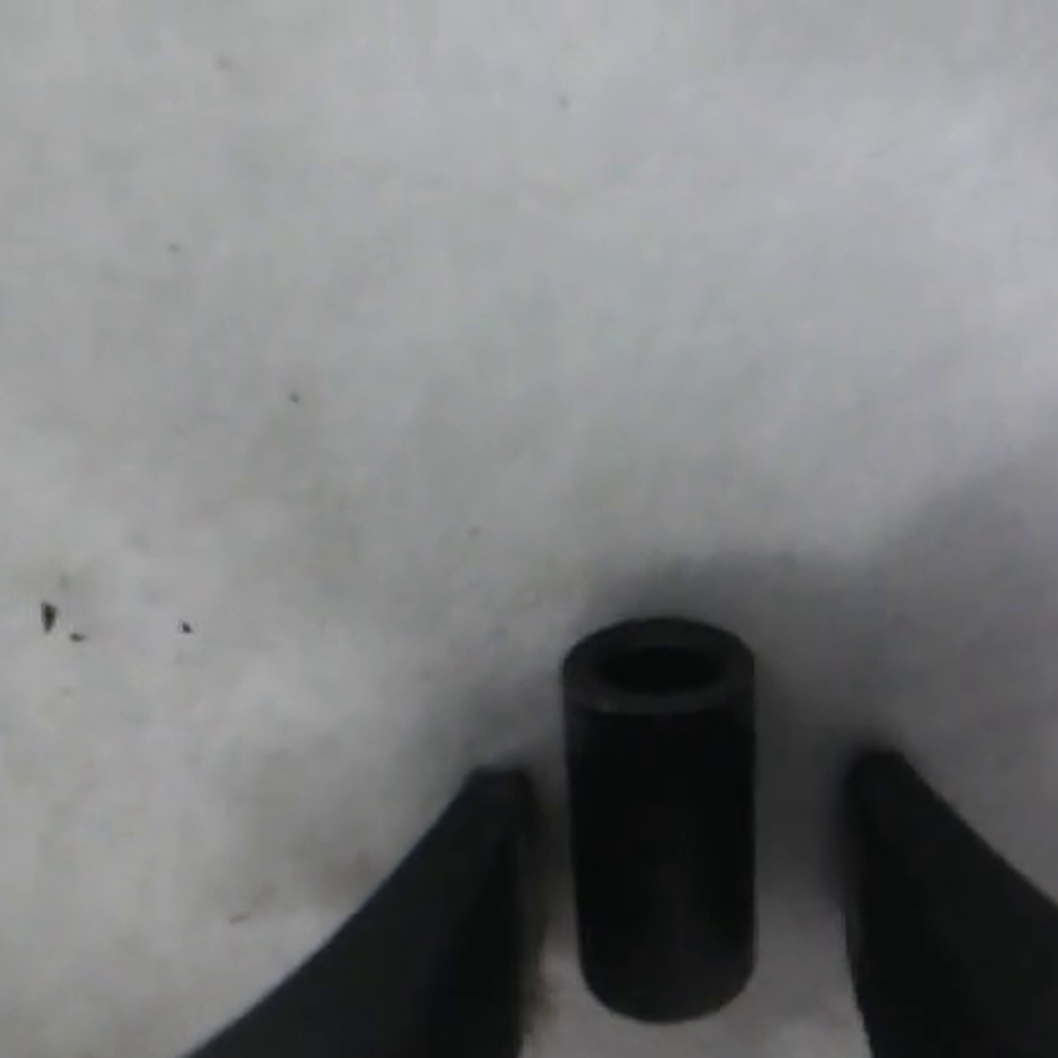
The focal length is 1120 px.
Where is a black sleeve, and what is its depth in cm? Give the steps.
Location: (661, 826)
Edges: (659, 618), (659, 1022)
Apparent size = 1022 - 618 = 404 px
Real size ≈ 3.8 cm
Depth = focal length × real size / apparent size = 1120 × 3.8 / 404 = 10.5 cm
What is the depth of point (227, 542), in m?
0.10
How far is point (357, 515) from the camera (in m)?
0.10
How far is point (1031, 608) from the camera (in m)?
0.11
